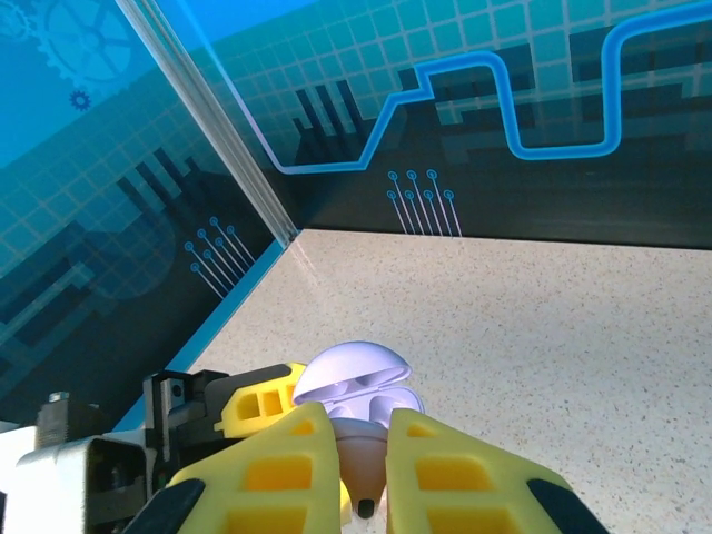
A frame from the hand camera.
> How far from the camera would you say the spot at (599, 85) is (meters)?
roughly 0.475 meters
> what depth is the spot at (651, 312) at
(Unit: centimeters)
roughly 51.2 centimeters
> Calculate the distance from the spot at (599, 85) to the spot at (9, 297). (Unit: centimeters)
roughly 82.8 centimeters
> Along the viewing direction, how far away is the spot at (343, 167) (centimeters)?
roughly 78.1 centimeters
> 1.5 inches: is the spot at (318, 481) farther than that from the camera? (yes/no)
yes
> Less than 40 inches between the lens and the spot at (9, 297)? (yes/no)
yes
